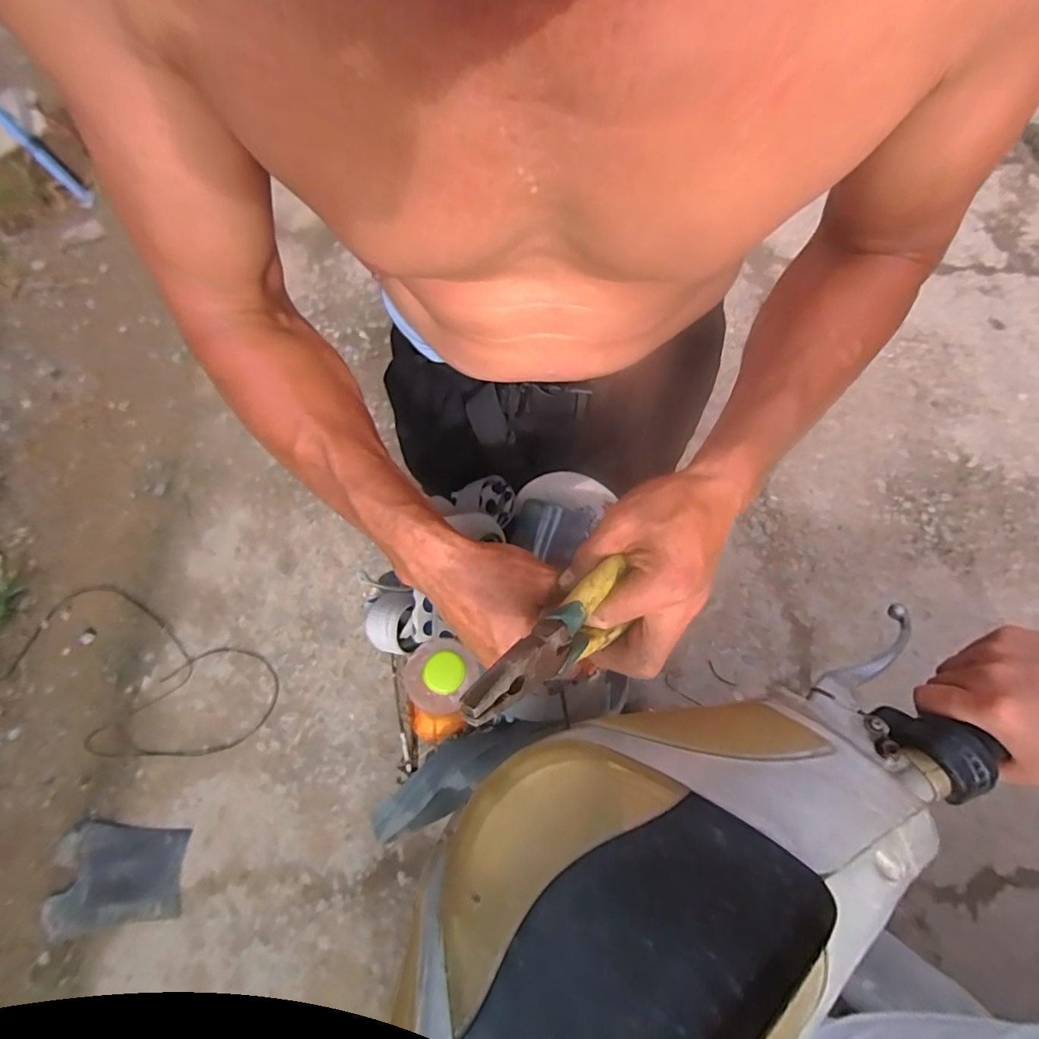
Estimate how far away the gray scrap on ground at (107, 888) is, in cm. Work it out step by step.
Opposite edges: (41, 906), (180, 906)
Physical size ≈ 30.6 cm
Size in pixels = 180 − 41 = 139 px
Focal length ≈ 510 px
Distance from the camera = focal length × physical size / size in pixels = 510 × 30.6 / 139 = 112.3 cm
